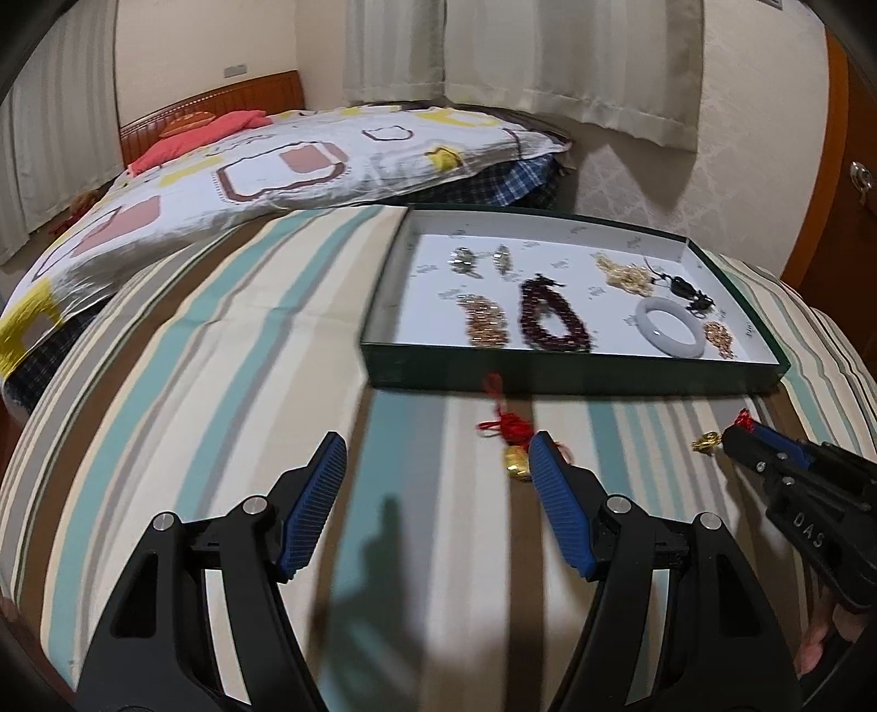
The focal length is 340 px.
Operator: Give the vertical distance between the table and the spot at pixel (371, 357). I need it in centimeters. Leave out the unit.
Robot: 2.6
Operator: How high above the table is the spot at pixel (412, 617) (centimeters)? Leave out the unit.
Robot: 0.0
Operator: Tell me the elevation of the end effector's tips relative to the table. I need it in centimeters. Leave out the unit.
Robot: 3.6
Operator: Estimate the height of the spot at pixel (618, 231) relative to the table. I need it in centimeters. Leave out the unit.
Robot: 2.5
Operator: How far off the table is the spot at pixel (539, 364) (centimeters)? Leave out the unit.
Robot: 2.8
